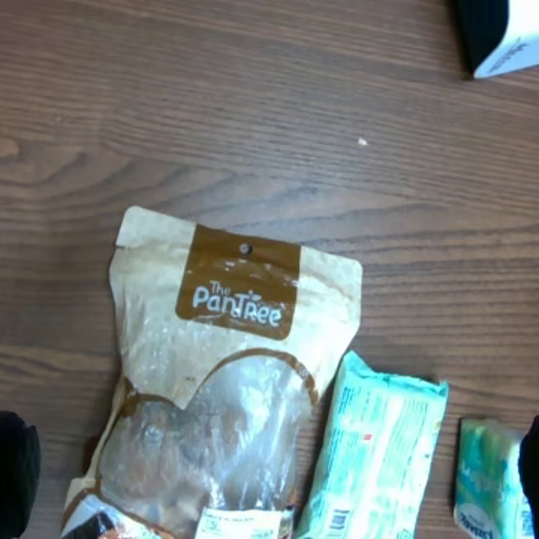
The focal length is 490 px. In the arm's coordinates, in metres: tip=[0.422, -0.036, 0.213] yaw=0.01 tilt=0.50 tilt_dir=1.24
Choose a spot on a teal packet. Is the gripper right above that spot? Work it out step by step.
Teal packet: at (373, 466)
Where the gripper would land: (201, 332)
Gap right in the image ≈ 0.110 m
Gap up in the image ≈ -0.087 m
Image right, in the arm's axes = (cos(yaw), sin(yaw)) = (cos(0.01), sin(0.01)) = (1.000, 0.010)
Image up, in the arm's axes = (-sin(yaw), cos(yaw)) = (-0.010, 1.000)
Move = gap right · image right + gap up · image up = 0.110 · (1.000, 0.010) + (-0.087) · (-0.010, 1.000) = (0.111, -0.086) m
New position = tip + move = (0.422, -0.036) + (0.111, -0.086) = (0.533, -0.122) m
Length of the move = √(0.111² + (-0.086)²) = 0.140 m
Lined up (within 0.02 m)? 0.140 ≥ 0.02, so no
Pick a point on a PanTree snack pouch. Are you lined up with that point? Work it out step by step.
PanTree snack pouch: at (240, 304)
Where the gripper would land: (201, 332)
Gap right in the image ≈ 0.022 m
Gap up in the image ≈ 0.016 m
Image right, in the arm's axes = (cos(yaw), sin(yaw)) = (cos(0.01), sin(0.01)) = (1.000, 0.010)
Image up, in the arm's axes = (-sin(yaw), cos(yaw)) = (-0.010, 1.000)
Move = gap right · image right + gap up · image up = 0.022 · (1.000, 0.010) + 0.016 · (-0.010, 1.000) = (0.022, 0.016) m
New position = tip + move = (0.422, -0.036) + (0.022, 0.016) = (0.444, -0.020) m
Length of the move = √(0.022² + 0.016²) = 0.027 m
Lined up (within 0.02 m)? 0.027 ≥ 0.02, so no
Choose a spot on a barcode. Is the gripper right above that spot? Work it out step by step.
Barcode: at (340, 515)
Where the gripper would land: (201, 332)
Gap right in the image ≈ 0.089 m
Gap up in the image ≈ -0.117 m
Image right, in the arm's axes = (cos(yaw), sin(yaw)) = (cos(0.01), sin(0.01)) = (1.000, 0.010)
Image up, in the arm's axes = (-sin(yaw), cos(yaw)) = (-0.010, 1.000)
Move = gap right · image right + gap up · image up = 0.089 · (1.000, 0.010) + (-0.117) · (-0.010, 1.000) = (0.090, -0.116) m
New position = tip + move = (0.422, -0.036) + (0.090, -0.116) = (0.512, -0.152) m
Length of the move = √(0.090² + (-0.116)²) = 0.147 m
Lined up (within 0.02 m)? 0.147 ≥ 0.02, so no
